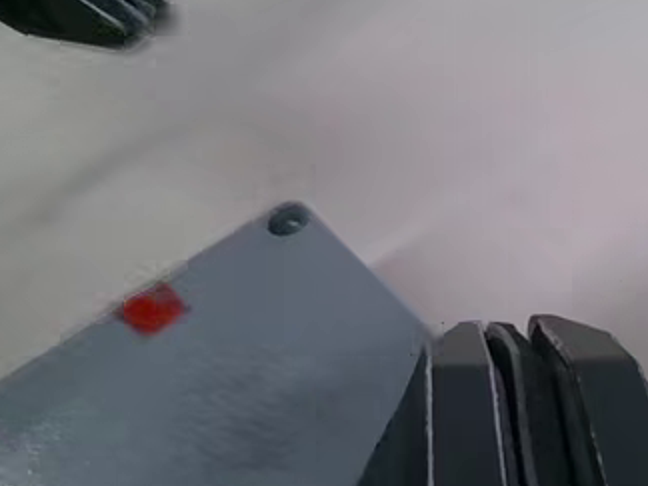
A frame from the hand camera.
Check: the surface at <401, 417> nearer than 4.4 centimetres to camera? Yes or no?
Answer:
no
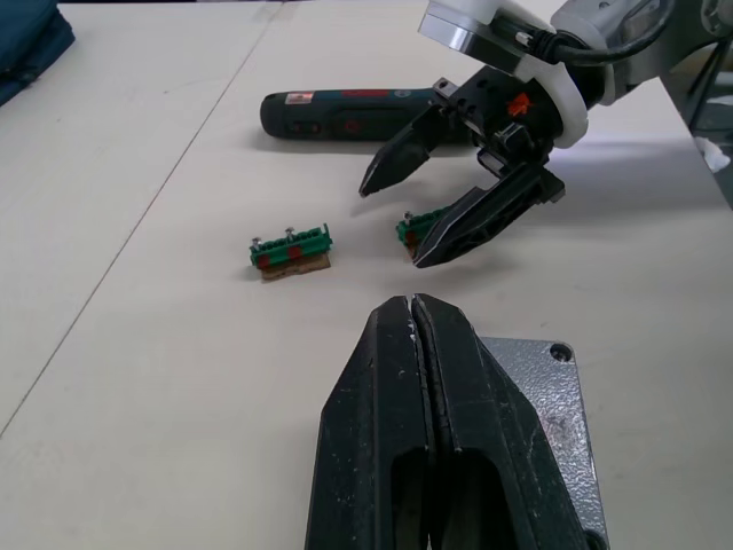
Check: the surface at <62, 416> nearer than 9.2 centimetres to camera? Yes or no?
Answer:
no
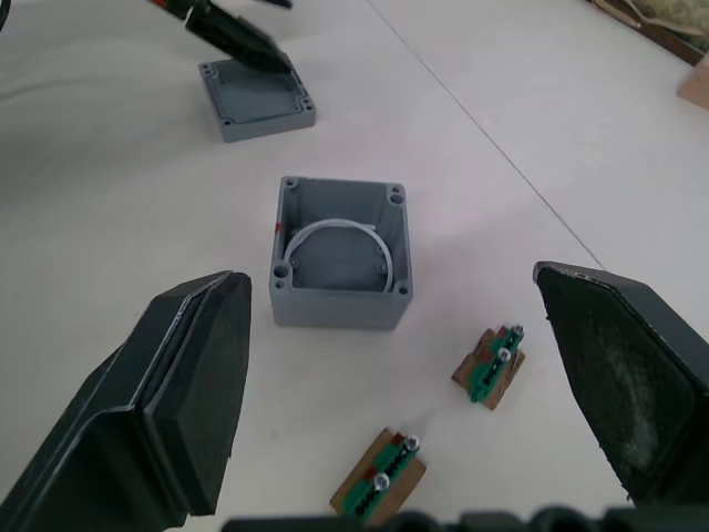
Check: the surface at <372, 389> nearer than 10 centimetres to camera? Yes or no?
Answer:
no
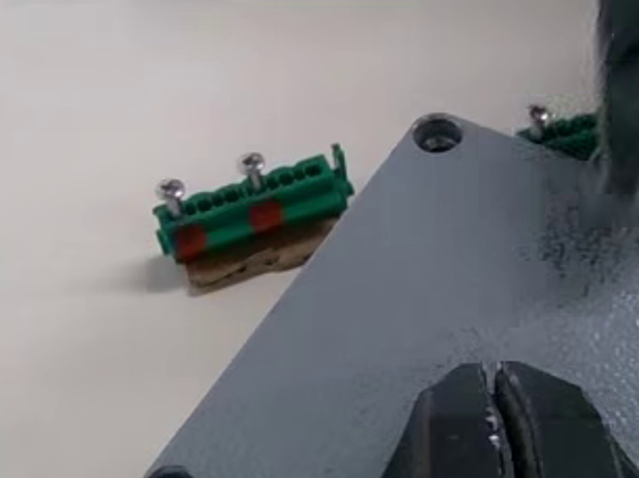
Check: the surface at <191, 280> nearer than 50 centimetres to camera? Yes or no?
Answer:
yes
